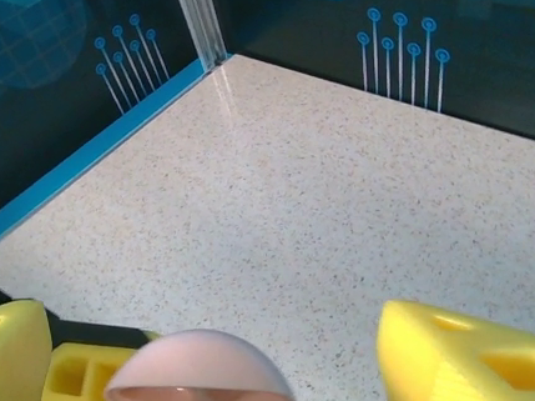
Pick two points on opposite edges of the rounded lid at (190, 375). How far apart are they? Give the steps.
Actual size ~ 4.1 cm
Edges: (115, 375), (282, 375)
Size in the image = 282 - 115 = 167 px
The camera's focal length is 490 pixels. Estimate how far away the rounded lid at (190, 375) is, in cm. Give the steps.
Distance = focal length * actual size / size in the image = 490 * 4.1 / 167 = 12.0 cm
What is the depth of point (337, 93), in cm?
73.0
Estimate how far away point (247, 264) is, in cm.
55.0
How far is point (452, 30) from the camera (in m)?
0.566
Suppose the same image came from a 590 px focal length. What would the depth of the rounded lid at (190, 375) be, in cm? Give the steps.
Distance = focal length * actual size / size in the image = 590 * 4.1 / 167 = 14.5 cm
